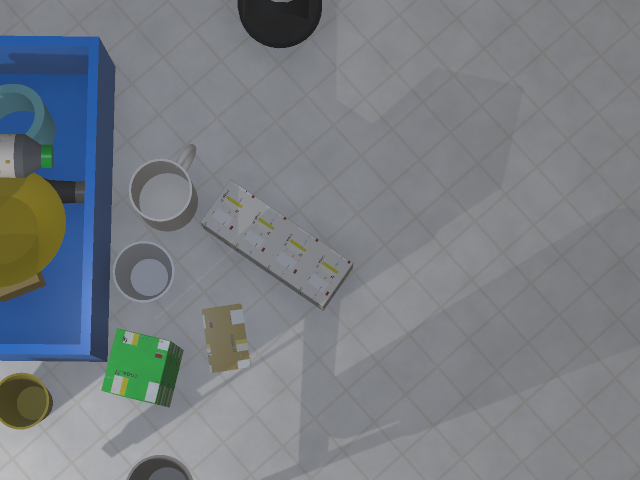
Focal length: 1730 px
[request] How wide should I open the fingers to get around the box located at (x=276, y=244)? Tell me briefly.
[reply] I'd estimate 7 centimetres.
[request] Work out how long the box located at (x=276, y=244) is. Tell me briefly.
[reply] close to 20 centimetres
